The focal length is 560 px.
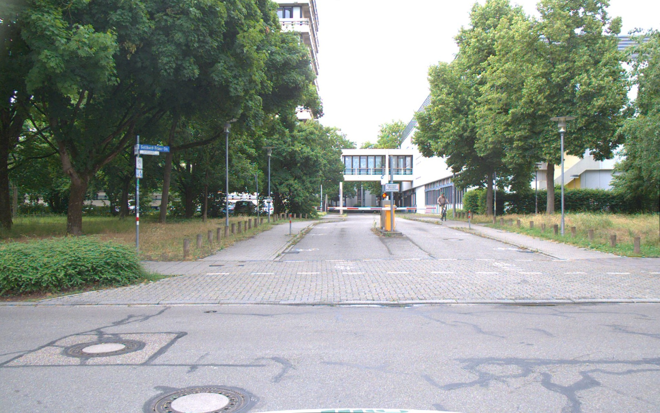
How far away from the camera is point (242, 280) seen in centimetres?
1139

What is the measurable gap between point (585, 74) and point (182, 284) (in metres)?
22.9

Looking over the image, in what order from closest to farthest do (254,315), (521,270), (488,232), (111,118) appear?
(254,315)
(521,270)
(111,118)
(488,232)

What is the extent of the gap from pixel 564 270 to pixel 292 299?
6730mm

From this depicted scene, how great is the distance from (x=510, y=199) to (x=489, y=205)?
3984 millimetres

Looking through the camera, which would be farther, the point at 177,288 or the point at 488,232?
the point at 488,232

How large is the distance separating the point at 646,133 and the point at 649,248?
4912mm

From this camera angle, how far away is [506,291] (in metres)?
10.1

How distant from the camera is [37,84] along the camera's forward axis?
1313cm

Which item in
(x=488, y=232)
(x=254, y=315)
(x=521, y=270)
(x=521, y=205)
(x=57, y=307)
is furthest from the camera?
(x=521, y=205)

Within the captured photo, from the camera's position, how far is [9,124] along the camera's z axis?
73.4 ft

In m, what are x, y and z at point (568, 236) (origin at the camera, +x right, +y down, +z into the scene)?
(8.33, 1.13, 19.82)

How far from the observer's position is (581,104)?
2701cm

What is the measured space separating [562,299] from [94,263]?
8.57m

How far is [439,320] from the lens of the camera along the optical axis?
7667 mm

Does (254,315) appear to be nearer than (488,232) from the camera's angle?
Yes

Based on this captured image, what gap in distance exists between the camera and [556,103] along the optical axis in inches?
1099

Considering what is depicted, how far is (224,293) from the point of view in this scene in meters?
10.0

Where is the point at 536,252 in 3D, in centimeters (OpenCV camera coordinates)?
(602, 140, 1660)

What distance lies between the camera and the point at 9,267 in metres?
9.63

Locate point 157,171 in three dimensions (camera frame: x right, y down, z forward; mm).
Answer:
(-10859, -1856, 33913)

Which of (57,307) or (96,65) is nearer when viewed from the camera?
(57,307)

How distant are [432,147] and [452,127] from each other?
1662 mm
